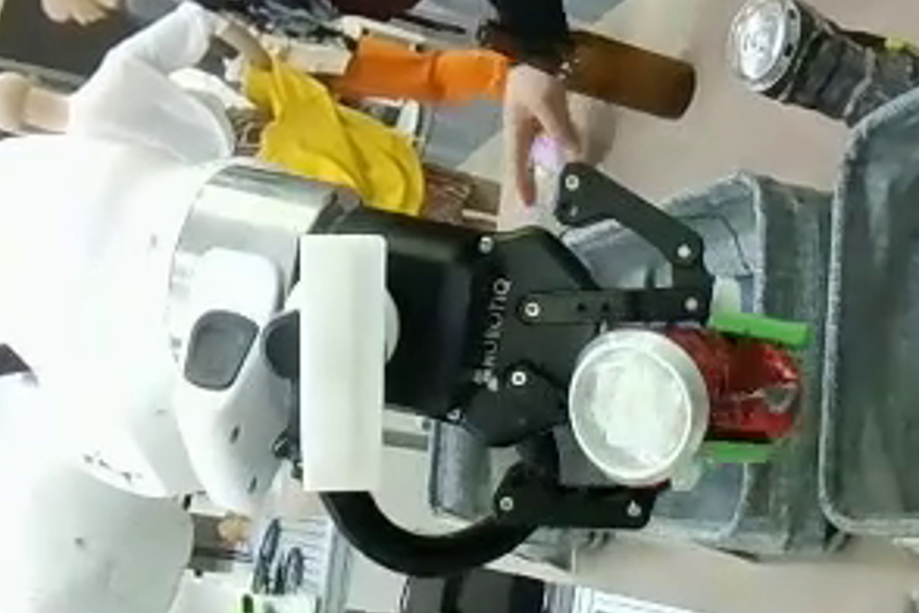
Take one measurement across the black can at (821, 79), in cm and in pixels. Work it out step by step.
Actual size ≈ 4.8 cm
Endpoints: (810, 108), (842, 29)
Apparent size = √((842 − 810)² + (108 − 29)²) = 85 px
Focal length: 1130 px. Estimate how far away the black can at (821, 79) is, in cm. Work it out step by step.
Distance = focal length × actual size ÷ apparent size = 1130 × 4.8 ÷ 85 = 63.8 cm
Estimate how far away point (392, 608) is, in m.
2.740
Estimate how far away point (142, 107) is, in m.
2.443
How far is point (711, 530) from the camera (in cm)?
65.9
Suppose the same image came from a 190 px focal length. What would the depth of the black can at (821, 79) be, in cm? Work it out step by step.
Distance = focal length × actual size ÷ apparent size = 190 × 4.8 ÷ 85 = 10.7 cm
